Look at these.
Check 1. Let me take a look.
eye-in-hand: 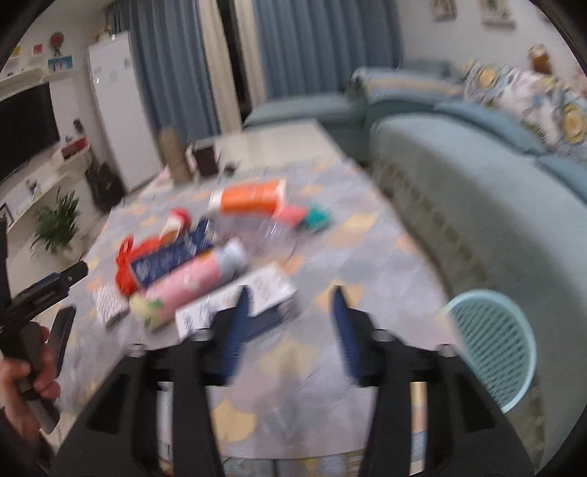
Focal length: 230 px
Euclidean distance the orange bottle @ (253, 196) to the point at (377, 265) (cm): 20.5
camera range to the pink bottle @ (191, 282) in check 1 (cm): 25.1
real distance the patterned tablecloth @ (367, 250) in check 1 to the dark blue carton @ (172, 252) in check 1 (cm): 26.6
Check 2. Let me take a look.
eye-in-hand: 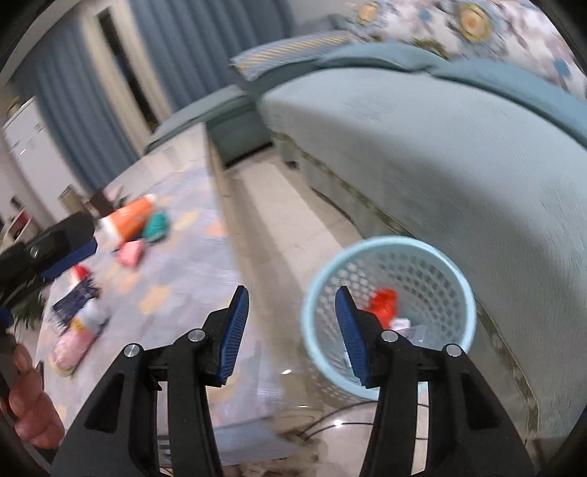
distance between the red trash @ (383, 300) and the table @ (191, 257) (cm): 40.5
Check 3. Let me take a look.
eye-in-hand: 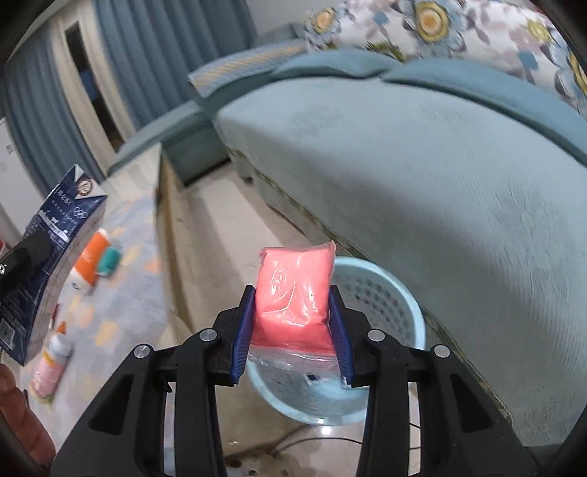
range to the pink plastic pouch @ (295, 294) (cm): 10.9
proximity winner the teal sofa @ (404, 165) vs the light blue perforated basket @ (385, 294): teal sofa
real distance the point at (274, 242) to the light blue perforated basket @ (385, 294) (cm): 51.8
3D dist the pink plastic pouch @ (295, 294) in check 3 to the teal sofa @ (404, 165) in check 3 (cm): 24.8
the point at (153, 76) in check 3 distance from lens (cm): 144.3
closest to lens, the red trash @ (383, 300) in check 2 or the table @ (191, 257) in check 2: table
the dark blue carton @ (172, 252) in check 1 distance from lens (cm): 27.1
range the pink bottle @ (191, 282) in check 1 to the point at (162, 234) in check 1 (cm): 16.7
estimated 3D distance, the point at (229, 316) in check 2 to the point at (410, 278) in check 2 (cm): 42.1
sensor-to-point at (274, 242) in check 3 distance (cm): 81.8
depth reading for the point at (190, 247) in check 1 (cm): 29.1
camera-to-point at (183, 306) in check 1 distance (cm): 24.9
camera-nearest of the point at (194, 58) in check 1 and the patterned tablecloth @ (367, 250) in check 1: patterned tablecloth @ (367, 250) in check 1
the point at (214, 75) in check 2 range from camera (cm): 172.0
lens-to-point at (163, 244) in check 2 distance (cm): 32.5
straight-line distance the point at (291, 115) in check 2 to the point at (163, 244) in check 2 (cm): 62.0
